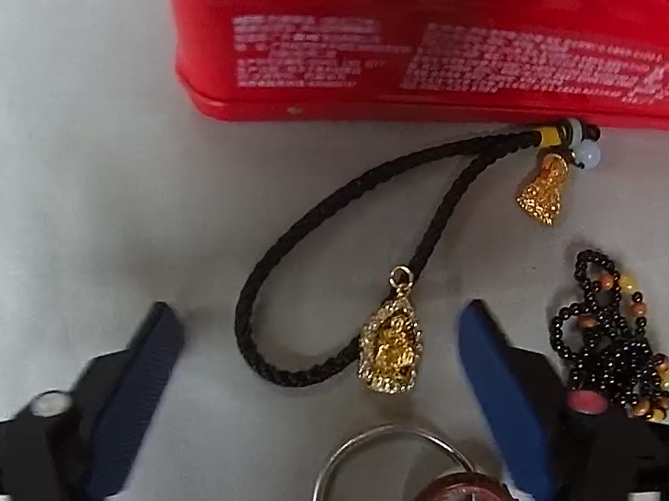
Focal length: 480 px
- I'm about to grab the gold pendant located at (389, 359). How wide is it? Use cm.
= 1.4
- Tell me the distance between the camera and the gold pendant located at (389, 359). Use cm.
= 10.4
